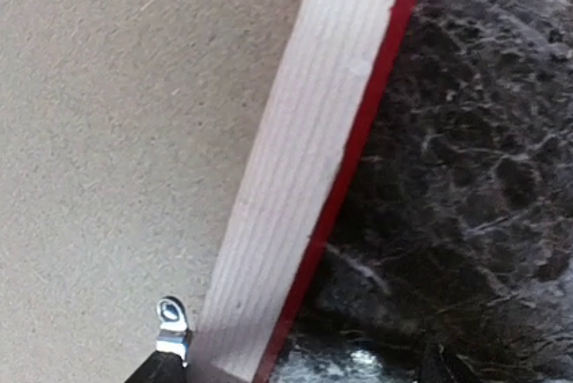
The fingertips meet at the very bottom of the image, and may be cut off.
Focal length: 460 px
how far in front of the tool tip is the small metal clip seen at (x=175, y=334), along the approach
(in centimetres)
around 1.7 centimetres
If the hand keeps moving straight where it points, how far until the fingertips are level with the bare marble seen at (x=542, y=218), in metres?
around 0.009 metres
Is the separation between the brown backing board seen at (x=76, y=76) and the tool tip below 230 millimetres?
yes
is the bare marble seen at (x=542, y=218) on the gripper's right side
yes
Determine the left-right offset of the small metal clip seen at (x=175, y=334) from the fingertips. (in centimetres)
left by 3.4 centimetres
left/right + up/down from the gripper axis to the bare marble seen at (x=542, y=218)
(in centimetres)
right by 5.0 centimetres; up by 3.5 centimetres
